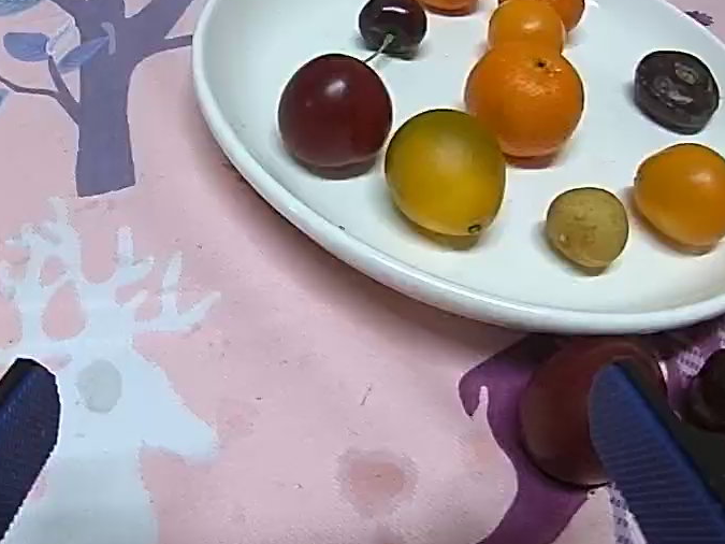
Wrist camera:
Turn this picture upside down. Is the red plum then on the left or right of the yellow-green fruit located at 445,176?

Right.

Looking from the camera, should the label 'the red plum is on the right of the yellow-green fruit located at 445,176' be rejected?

Yes.

